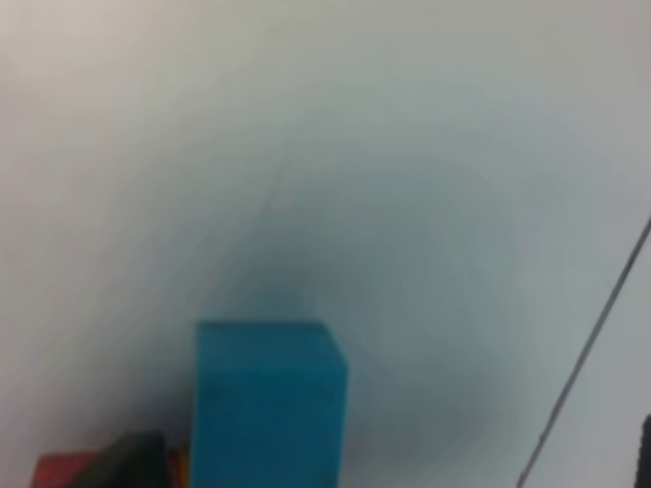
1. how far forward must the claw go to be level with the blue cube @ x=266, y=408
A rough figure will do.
5 cm.
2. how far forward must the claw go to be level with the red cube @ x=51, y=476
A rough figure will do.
6 cm.
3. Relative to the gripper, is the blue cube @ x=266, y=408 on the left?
Yep.
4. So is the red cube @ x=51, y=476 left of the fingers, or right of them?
Left.
